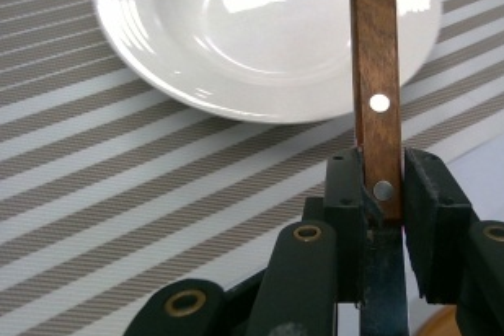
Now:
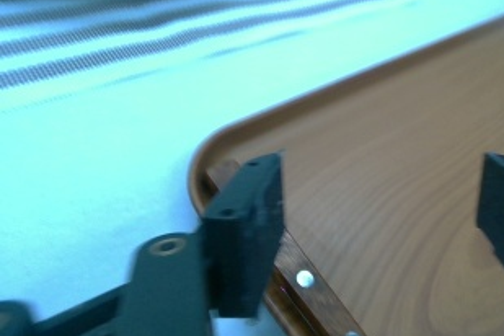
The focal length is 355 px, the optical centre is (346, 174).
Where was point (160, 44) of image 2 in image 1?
hidden
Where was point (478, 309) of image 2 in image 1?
out of view
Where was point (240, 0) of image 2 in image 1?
[417, 100]
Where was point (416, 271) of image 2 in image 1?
out of view
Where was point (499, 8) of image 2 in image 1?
out of view
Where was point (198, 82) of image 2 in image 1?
hidden
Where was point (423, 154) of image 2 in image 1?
out of view
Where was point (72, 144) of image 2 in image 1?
hidden
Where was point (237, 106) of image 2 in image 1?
hidden
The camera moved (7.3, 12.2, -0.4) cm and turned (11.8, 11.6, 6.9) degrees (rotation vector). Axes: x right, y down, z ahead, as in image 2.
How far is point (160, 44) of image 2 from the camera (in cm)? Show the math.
Same point in image 1: hidden, so can't triangulate
Depth ≈ 20.5 cm
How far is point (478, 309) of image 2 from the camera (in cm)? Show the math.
Same point in image 1: out of view, so can't triangulate
Depth ≈ 15.4 cm
